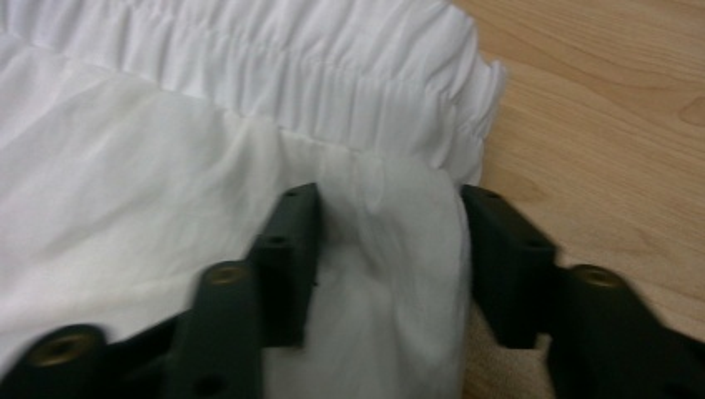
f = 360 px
Looking through the camera, point <100, 137> is about 12.1 cm away.
Between the gathered elastic waistband at <291, 68> and point <308, 245>, the one closer to the camera is point <308, 245>.
Point <88, 97> has a depth from the camera of 13.2 cm.
